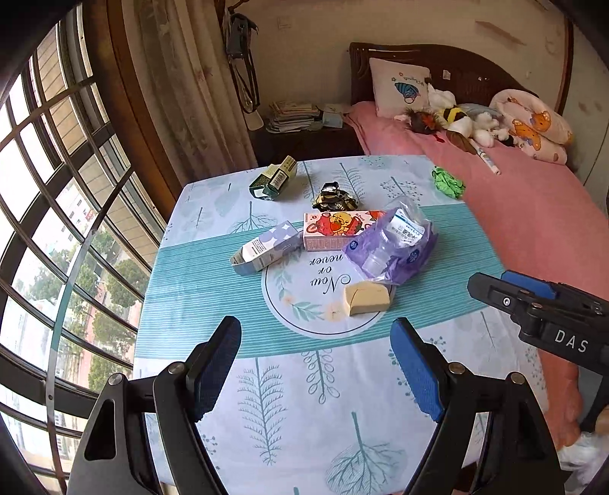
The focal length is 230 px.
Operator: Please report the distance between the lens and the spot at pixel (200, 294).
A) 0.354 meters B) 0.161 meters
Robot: A
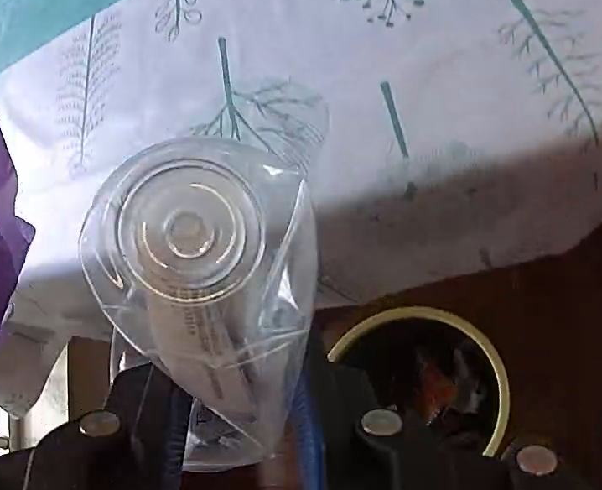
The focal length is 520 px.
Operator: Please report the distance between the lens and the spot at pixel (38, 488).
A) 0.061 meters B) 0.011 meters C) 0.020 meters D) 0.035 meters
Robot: A
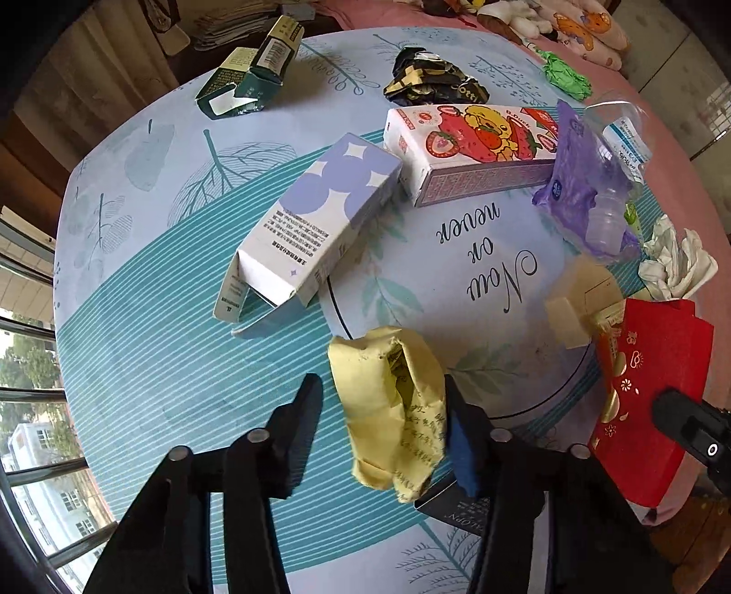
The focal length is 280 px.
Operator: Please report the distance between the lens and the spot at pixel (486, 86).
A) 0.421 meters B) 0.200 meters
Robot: B
